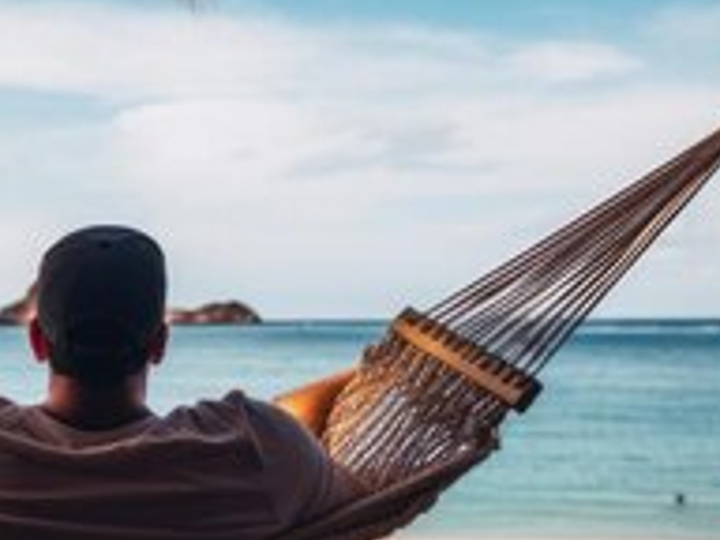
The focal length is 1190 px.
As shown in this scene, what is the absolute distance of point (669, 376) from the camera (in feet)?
104

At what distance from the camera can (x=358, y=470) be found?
6.15 feet

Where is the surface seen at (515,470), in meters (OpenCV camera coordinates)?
(1.73, 2.38, 15.43)

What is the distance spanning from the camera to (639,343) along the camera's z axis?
5218 centimetres

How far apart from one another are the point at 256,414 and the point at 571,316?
0.71m

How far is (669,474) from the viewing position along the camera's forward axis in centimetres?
1558

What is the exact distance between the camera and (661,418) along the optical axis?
22049 mm

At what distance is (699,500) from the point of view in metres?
13.5

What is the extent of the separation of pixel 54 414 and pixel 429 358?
84 centimetres

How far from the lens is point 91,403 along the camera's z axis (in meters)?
1.34

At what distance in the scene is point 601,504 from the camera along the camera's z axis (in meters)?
13.2

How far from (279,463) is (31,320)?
33 centimetres

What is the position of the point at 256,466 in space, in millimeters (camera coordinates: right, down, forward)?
(-123, 223, 1388)

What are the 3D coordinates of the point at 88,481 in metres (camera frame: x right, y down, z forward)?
(-0.30, 0.23, 1.31)

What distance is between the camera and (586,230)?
6.80 ft
